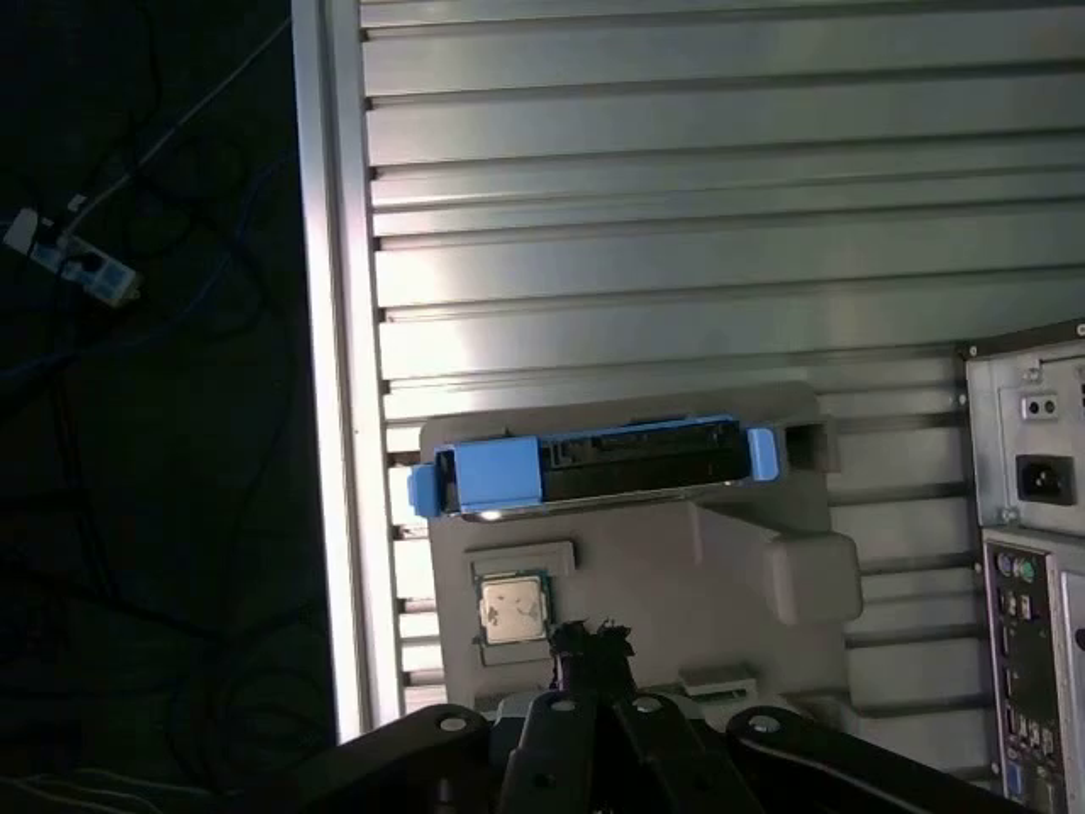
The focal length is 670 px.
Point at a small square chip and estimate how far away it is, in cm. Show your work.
Pixel: (514, 602)
Edge pixels: (480, 608), (546, 608)
Apparent size = 546 - 480 = 66 px
Physical size ~ 3.4 cm
Depth = focal length * physical size / apparent size = 670 * 3.4 / 66 = 34.5 cm
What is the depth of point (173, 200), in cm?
116.4
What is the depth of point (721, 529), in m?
0.32
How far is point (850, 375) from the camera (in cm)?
37.3
